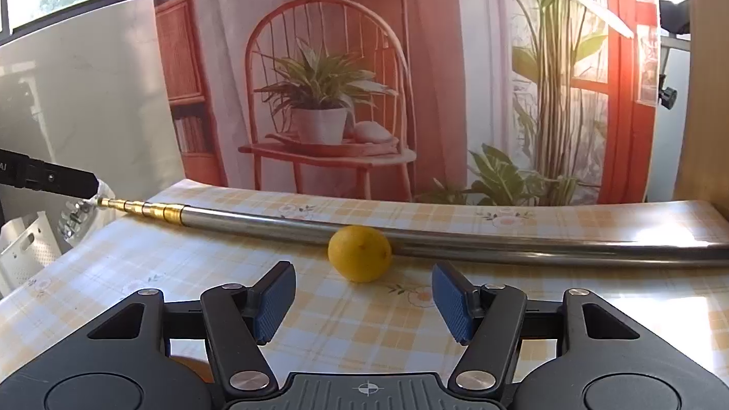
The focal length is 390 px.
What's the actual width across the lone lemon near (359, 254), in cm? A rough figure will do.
5 cm
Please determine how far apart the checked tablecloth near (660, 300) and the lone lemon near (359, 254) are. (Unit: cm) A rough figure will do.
29 cm
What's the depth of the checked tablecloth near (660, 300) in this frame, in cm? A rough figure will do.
26 cm
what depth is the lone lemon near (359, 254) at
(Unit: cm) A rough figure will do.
34 cm
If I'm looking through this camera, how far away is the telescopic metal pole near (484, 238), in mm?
362 mm
